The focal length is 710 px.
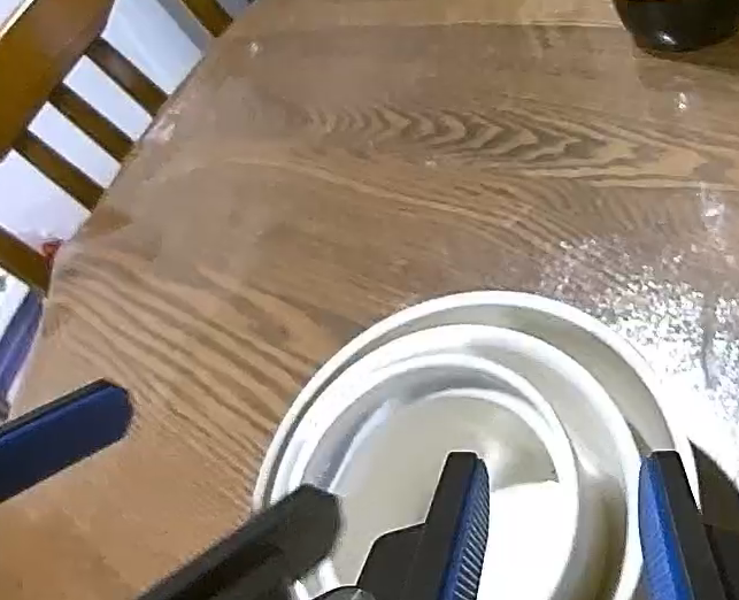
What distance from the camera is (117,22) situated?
5.876 ft

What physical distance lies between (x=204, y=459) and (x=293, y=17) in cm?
34.6

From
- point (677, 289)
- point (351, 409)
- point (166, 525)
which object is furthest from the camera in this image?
point (166, 525)

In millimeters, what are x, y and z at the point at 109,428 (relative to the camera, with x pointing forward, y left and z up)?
(197, 78, -37)

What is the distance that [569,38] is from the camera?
33.7 cm

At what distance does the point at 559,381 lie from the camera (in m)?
0.175

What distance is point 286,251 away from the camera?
36.8 cm

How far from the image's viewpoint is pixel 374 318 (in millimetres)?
310

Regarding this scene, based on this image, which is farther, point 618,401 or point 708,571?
point 618,401

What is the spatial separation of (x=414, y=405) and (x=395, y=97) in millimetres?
242

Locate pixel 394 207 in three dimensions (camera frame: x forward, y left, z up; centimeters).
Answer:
(33.9, -1.2, 4.4)

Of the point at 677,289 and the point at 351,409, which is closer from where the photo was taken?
the point at 351,409

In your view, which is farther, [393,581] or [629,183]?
[629,183]

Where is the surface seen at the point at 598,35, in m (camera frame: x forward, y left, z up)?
(0.328, -0.111, 0.136)

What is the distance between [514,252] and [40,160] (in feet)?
1.972

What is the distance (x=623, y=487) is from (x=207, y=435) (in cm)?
22.7

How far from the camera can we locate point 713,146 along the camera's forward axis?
0.257m

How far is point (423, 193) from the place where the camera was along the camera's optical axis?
0.334m

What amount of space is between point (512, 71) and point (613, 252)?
0.440 feet

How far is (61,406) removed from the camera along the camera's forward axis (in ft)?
0.607

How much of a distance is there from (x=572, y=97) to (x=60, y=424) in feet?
0.847

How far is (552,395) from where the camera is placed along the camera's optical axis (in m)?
0.174

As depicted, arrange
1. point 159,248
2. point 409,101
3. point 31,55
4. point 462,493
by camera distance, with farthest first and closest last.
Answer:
point 31,55
point 159,248
point 409,101
point 462,493
